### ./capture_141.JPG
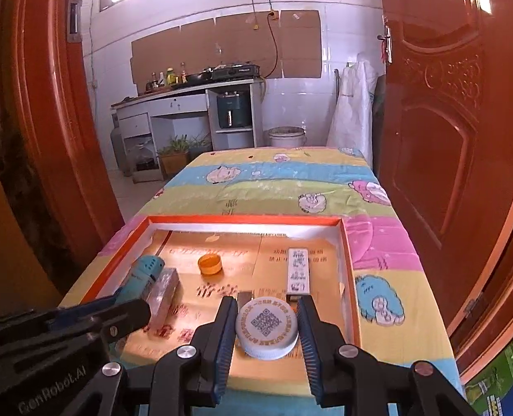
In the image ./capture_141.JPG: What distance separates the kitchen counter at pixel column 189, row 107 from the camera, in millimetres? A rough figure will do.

1746 mm

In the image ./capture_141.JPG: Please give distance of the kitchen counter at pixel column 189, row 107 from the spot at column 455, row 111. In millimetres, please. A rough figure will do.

1689 mm

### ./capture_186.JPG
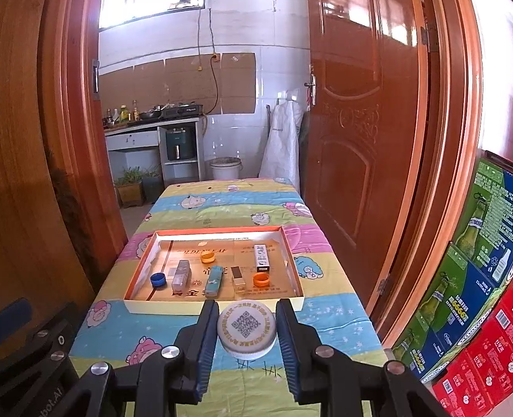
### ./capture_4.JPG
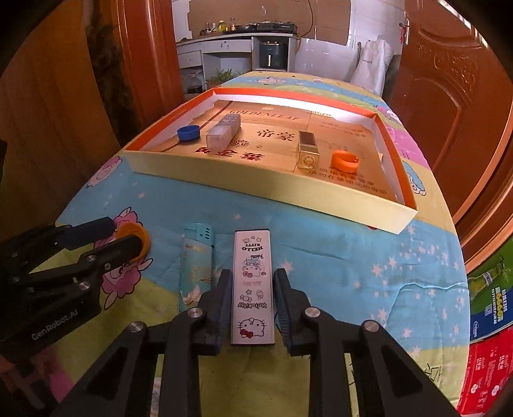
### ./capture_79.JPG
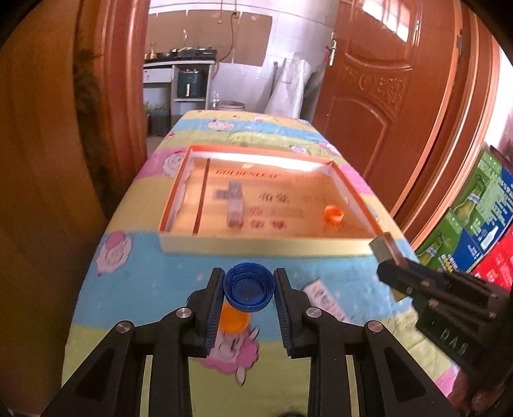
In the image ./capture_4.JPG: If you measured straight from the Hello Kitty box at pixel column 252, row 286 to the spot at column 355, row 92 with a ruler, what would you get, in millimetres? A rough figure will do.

604 mm

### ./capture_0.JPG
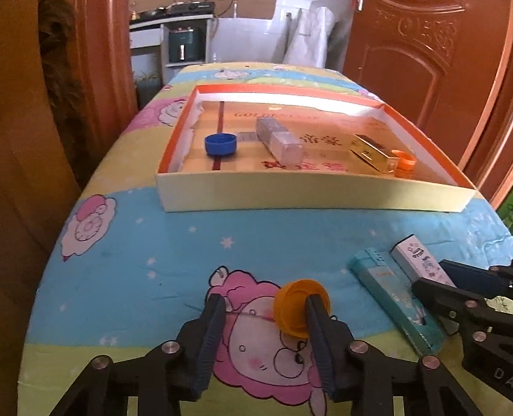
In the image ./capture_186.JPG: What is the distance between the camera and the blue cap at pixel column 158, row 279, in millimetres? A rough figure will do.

415 mm

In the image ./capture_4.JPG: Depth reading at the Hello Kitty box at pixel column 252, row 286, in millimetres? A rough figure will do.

114 mm

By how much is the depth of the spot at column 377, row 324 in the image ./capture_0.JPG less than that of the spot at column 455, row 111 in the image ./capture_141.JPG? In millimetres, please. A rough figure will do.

384 mm

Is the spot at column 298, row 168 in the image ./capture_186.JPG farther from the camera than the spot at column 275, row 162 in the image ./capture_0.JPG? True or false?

True

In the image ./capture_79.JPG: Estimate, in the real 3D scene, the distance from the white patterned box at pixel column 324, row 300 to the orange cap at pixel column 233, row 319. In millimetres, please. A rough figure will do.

95 mm

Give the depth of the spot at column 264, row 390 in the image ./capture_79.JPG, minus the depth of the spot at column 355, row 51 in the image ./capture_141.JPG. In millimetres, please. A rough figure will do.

-1662 mm

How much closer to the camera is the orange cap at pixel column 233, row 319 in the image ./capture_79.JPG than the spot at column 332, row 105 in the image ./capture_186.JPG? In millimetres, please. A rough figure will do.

864 mm

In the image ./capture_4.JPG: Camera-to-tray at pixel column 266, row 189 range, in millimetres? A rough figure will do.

159 mm

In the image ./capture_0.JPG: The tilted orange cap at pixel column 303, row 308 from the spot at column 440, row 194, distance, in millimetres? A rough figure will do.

175 mm

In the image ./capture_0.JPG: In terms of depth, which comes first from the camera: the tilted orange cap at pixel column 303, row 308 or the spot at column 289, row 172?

The tilted orange cap at pixel column 303, row 308

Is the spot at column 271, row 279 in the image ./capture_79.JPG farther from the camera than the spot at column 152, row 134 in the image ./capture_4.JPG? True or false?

False

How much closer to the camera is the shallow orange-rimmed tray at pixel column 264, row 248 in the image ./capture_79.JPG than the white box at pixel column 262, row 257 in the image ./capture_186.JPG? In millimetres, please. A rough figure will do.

246 mm

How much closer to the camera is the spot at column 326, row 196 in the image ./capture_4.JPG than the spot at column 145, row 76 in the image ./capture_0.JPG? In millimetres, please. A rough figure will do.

1463 mm

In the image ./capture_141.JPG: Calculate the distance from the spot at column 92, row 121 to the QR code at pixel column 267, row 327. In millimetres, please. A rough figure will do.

449 mm

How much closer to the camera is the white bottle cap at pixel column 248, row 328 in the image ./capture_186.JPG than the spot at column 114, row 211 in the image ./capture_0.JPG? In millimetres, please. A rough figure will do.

66 mm

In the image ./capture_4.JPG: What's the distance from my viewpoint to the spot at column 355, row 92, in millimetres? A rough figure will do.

427 mm

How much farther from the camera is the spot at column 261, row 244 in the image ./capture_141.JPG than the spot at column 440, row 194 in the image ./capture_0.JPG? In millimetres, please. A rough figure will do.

163 mm

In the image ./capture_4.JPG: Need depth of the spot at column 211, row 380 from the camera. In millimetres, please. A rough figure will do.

87 mm

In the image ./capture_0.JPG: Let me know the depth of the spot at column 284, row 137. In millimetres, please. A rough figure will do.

206 mm

